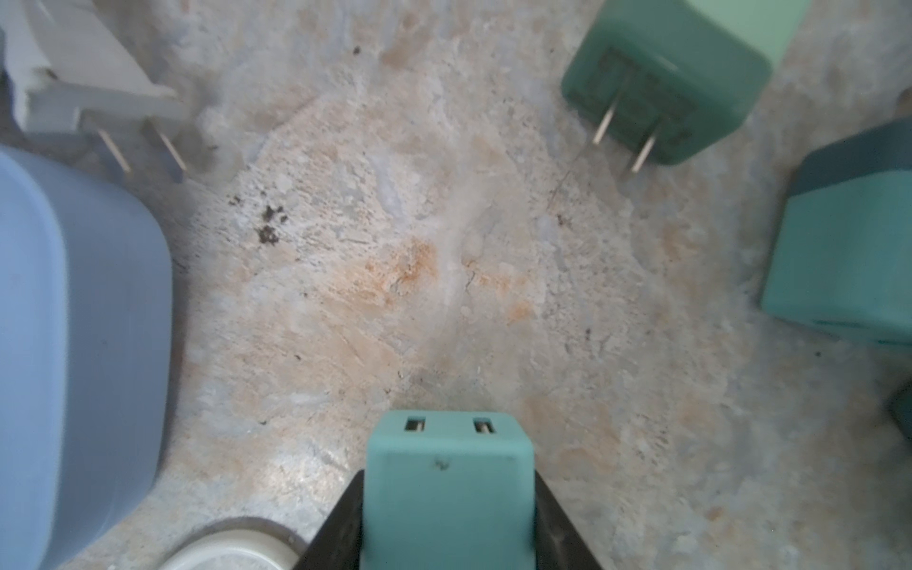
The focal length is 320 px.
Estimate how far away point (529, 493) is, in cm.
7.4
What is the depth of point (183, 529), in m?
0.098
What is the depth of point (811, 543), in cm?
9.9
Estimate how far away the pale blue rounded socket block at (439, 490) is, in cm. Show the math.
Real size: about 3.9 cm
Endpoints: (364, 490), (534, 490)
Size in the image = 534 - 364 = 170 px
Distance = focal length * real size / size in the image = 320 * 3.9 / 170 = 7.3 cm
